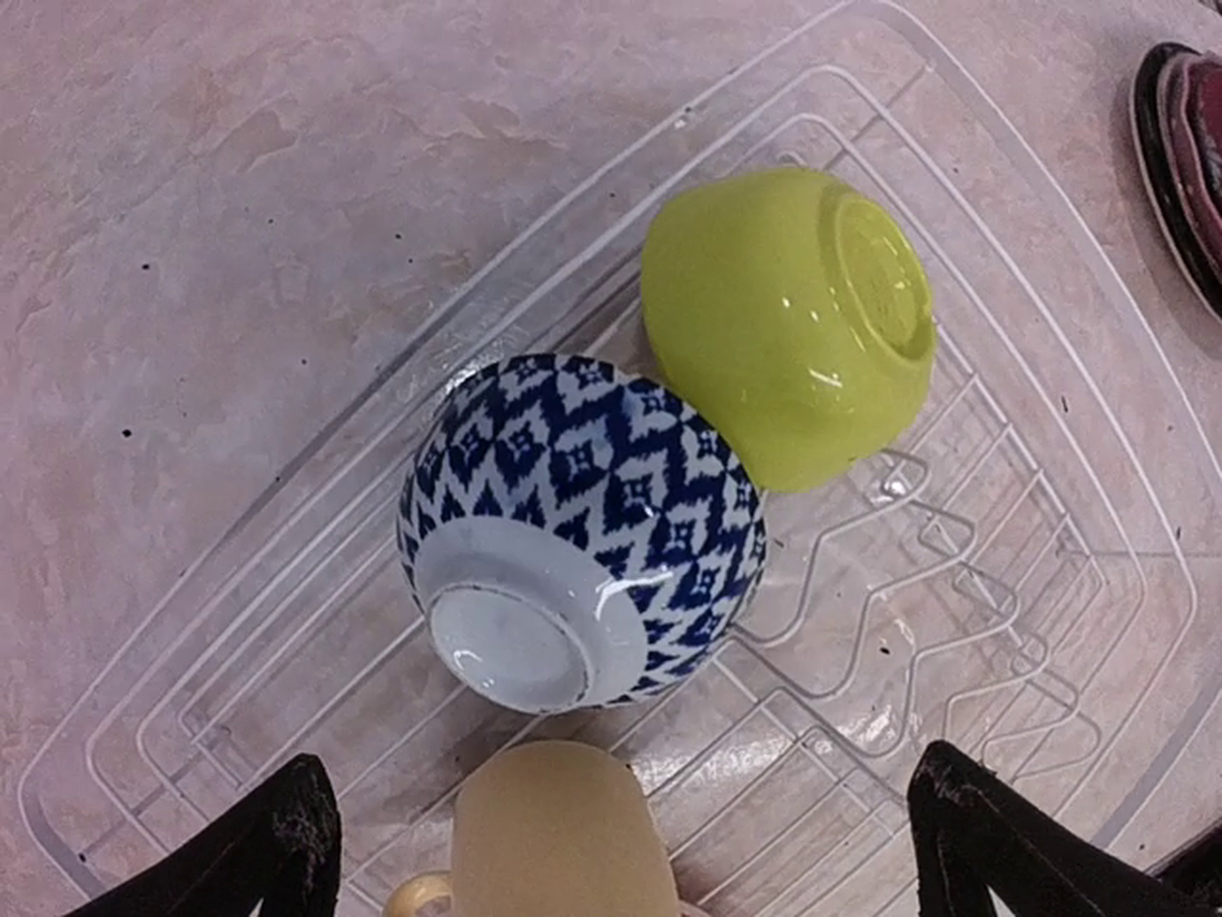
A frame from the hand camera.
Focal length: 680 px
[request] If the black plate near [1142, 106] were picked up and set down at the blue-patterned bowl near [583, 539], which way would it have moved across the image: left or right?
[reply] left
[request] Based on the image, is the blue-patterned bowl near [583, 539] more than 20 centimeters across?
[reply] no
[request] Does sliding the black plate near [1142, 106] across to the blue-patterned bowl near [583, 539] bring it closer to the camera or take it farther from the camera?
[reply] closer
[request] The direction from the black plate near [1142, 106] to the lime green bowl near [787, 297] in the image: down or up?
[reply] down
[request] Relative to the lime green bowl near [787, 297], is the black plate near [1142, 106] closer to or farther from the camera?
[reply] farther
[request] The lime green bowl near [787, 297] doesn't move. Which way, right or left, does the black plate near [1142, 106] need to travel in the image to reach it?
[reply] left
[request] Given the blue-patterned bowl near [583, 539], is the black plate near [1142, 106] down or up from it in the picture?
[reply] up
